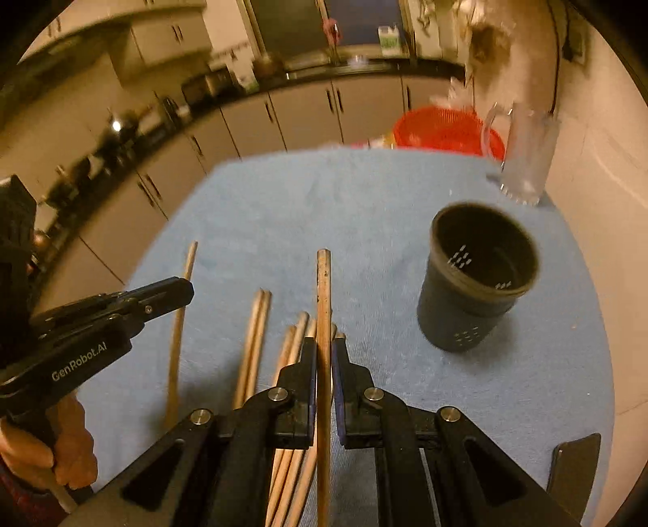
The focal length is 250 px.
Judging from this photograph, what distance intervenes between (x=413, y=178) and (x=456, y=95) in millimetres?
827

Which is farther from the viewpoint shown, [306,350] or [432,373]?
[432,373]

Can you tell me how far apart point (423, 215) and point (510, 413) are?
247 mm

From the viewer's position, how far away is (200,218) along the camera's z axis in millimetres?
386

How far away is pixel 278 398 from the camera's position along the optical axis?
0.248 ft

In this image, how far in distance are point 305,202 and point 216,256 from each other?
0.477 ft

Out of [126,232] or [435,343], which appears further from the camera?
[126,232]

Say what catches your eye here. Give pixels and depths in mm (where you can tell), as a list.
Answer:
- clear glass jug [527, 158]
- red basket [446, 130]: 648 mm
- blue cloth [365, 211]: 311 mm
- black perforated utensil holder [477, 279]

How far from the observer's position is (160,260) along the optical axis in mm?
343

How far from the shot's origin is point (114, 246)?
749mm

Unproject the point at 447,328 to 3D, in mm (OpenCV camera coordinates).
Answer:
(90, 34, 154)

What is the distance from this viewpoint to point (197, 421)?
62 mm

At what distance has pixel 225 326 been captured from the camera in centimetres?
24.6

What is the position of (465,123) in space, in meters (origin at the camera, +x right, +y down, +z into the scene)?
(0.477, -0.508, 0.584)

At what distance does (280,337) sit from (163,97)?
77.10 inches

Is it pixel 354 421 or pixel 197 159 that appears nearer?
pixel 354 421

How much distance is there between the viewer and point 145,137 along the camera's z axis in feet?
3.415

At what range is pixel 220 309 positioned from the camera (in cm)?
26.0
